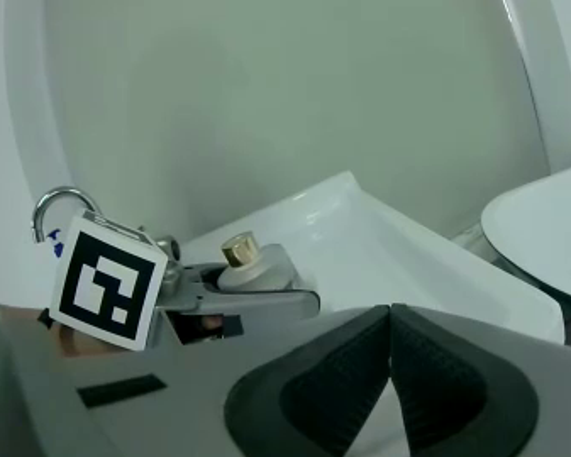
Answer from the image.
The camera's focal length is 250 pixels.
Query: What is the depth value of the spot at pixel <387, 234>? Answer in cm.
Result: 30.1 centimetres
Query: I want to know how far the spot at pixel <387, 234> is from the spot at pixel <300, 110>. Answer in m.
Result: 0.472 metres
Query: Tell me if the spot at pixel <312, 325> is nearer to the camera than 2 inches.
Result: no
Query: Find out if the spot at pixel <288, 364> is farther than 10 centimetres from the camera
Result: no
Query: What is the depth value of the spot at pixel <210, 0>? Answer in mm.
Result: 565 millimetres
